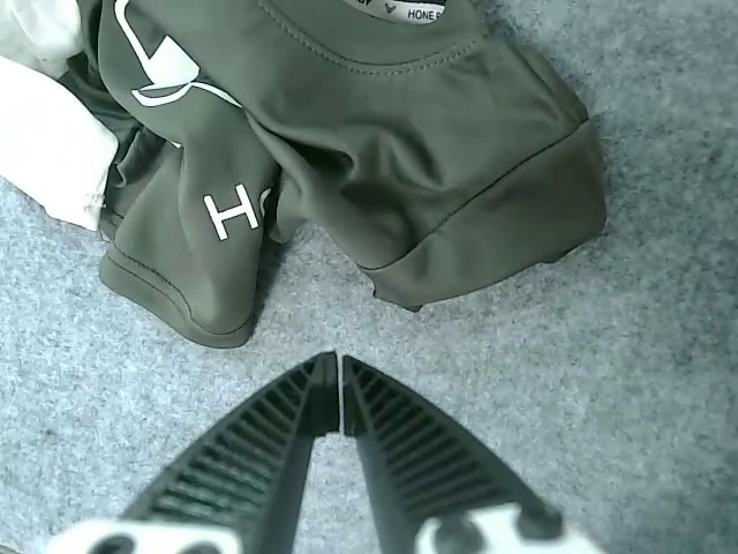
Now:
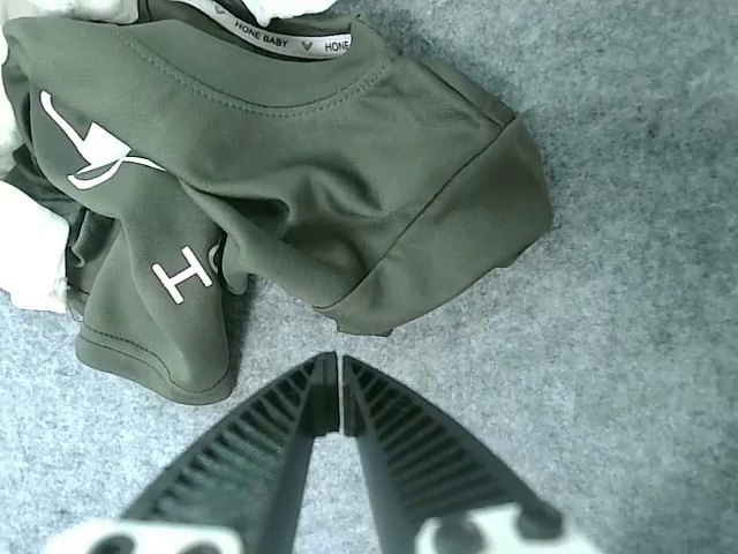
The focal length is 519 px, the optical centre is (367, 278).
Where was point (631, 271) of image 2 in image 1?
[666, 290]
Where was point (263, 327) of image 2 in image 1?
[291, 282]
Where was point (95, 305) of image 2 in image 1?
[128, 228]
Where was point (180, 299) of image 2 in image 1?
[224, 236]
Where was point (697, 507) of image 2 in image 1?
[684, 525]
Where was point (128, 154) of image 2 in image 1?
[198, 79]
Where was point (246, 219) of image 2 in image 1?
[310, 167]
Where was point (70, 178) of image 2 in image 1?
[135, 93]
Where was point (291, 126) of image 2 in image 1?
[366, 83]
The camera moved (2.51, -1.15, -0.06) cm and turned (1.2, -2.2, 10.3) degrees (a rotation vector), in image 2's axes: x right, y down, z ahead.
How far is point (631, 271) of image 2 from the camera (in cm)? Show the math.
Match in image 1: (666, 290)
Lens distortion: small
Without the rotation = (666, 290) rotated by (-1.2, 2.2, -10.3) degrees = (691, 245)
Parallax in x = 691 − 631 = 60 px
Pixels from centre = 691 − 367 = 324 px
Depth = (focal length × move right − pixels from centre × move ahead) / parallax = (519 × 2.51 − 324 × (-0.06)) / 60 = (1302.69 − (-19.44)) / 60 = 1322.13 / 60 = 22.0 cm
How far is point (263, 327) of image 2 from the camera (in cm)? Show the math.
Match in image 1: (291, 282)
Lens distortion: small
Without the rotation = (291, 282) rotated by (-1.2, 2.2, -10.3) degrees = (314, 304)
Parallax in x = 314 − 263 = 51 px
Pixels from centre = 314 − 367 = -53 px
Depth = (focal length × move right − pixels from centre × move ahead) / parallax = (519 × 2.51 − (-53) × (-0.06)) / 51 = (1302.69 − 3.18) / 51 = 1299.51 / 51 = 25.5 cm
